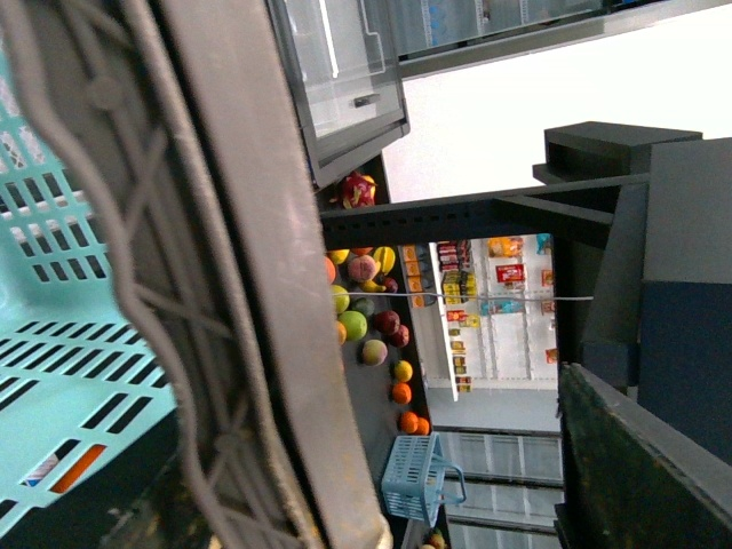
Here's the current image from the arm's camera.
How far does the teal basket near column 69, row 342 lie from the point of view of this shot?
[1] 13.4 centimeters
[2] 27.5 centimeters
[2] 27.5 centimeters
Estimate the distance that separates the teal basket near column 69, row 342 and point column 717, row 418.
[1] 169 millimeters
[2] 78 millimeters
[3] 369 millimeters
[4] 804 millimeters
[3] 369 millimeters
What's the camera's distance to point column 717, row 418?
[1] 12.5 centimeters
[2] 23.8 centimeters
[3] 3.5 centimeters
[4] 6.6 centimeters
[2] 23.8 centimeters
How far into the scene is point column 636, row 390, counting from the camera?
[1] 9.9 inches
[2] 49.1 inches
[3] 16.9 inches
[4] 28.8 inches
[1] 9.9 inches
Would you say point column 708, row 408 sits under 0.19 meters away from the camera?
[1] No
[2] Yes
[1] No
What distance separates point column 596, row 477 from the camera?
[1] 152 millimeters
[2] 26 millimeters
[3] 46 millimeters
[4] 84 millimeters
[4] 84 millimeters
